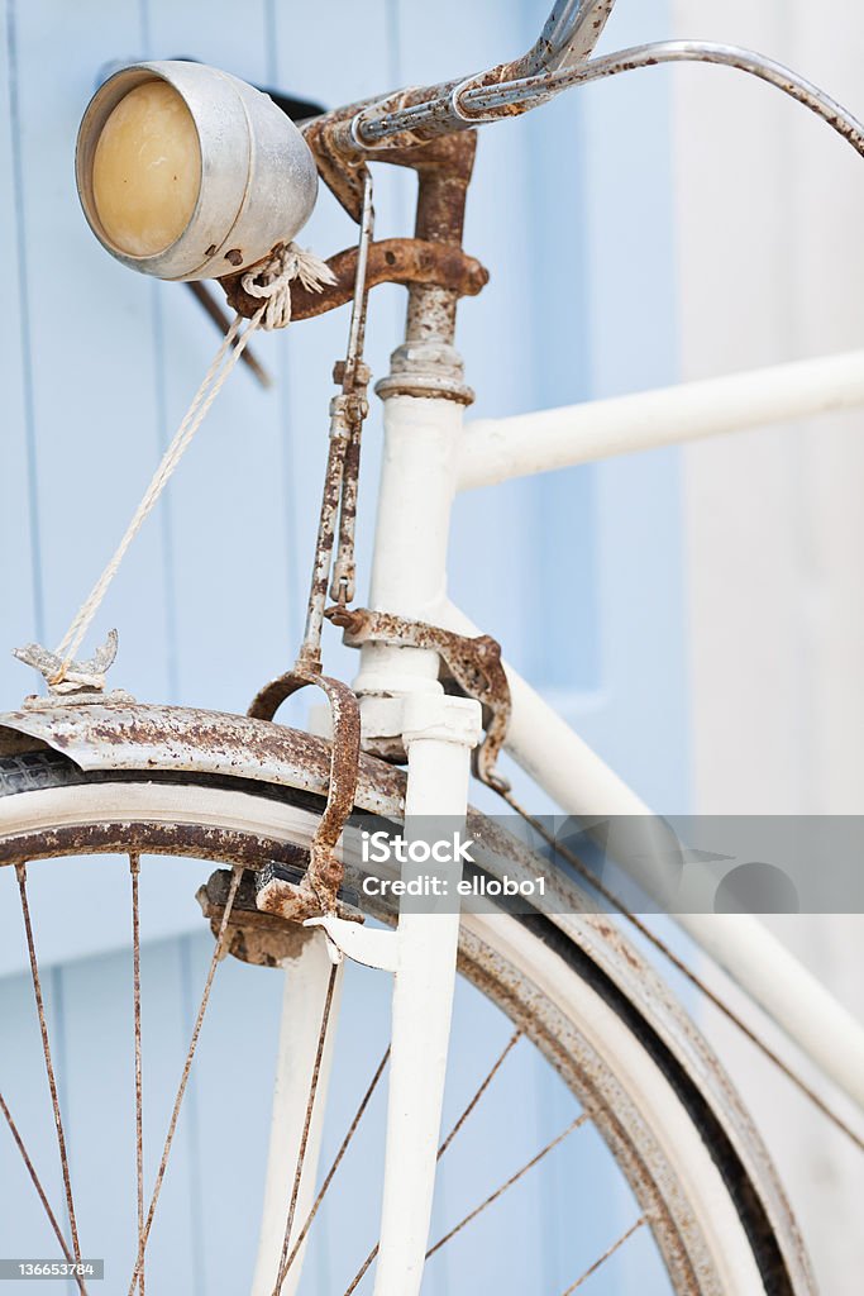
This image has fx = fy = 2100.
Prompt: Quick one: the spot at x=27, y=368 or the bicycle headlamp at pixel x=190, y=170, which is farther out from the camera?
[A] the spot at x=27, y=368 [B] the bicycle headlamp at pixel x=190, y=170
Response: [A] the spot at x=27, y=368

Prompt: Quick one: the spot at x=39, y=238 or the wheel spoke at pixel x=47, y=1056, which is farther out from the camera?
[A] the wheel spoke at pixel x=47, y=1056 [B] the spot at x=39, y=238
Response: [B] the spot at x=39, y=238

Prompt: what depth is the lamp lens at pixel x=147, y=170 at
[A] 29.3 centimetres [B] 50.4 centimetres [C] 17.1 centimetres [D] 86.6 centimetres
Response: [D] 86.6 centimetres

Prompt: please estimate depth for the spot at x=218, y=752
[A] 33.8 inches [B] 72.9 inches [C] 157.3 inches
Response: [A] 33.8 inches

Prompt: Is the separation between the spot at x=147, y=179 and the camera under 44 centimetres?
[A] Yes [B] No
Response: [B] No

